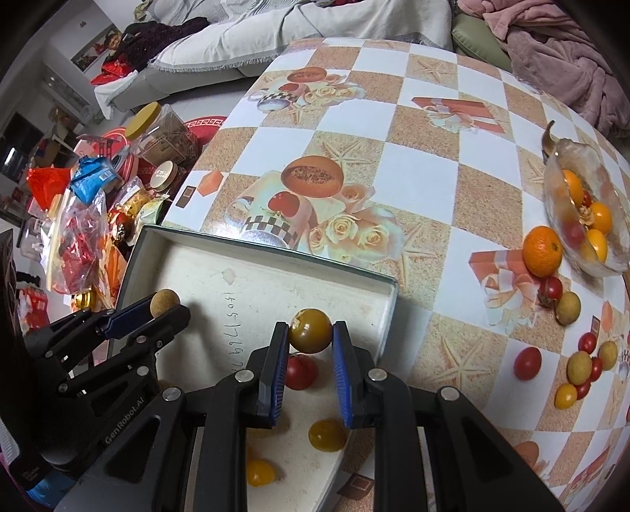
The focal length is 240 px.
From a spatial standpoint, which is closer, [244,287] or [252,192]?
[244,287]

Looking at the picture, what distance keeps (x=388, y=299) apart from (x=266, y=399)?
103 millimetres

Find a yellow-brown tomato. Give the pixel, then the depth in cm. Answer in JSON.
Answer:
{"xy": [309, 330], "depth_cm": 11.1}

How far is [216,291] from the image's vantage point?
176 mm

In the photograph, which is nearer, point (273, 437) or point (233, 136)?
point (273, 437)

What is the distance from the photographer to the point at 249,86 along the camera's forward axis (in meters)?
1.120

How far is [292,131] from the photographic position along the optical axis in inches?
8.17

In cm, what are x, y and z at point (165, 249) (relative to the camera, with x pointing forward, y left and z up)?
(20.1, 13.7, 1.8)

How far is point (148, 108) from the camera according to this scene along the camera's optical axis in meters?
0.363

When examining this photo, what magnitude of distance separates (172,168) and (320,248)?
0.440 meters

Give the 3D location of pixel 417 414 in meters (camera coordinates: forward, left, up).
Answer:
(0.061, -0.035, -0.046)

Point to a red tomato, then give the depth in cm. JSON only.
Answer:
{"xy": [301, 371], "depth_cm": 12.9}

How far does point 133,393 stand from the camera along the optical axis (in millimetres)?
79

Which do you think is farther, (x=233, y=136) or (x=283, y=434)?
(x=233, y=136)

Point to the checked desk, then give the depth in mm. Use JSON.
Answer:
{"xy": [413, 129], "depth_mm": 179}

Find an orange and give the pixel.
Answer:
(542,250)

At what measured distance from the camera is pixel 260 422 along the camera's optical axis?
6.3cm

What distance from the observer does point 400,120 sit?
0.605 ft

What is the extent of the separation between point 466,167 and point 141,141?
0.574 meters

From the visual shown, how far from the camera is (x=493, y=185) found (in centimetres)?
14.9

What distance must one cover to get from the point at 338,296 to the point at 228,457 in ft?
0.403
